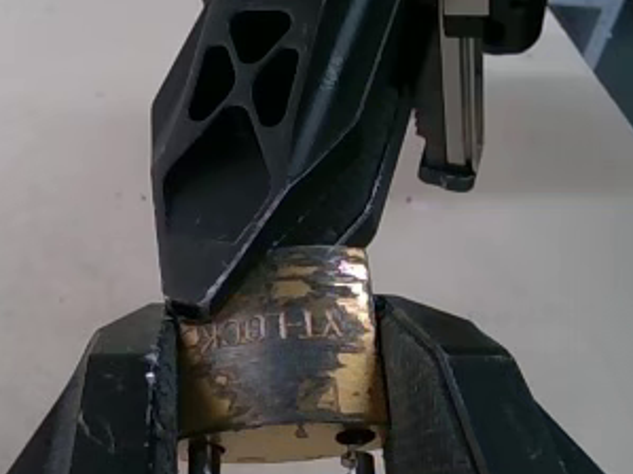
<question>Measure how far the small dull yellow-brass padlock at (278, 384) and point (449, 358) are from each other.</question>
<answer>2.0 centimetres</answer>
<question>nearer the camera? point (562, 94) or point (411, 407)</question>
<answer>Point (411, 407)</answer>
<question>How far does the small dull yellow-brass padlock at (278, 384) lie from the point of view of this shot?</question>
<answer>9.0 centimetres</answer>
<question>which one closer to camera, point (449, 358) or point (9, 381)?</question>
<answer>Point (449, 358)</answer>
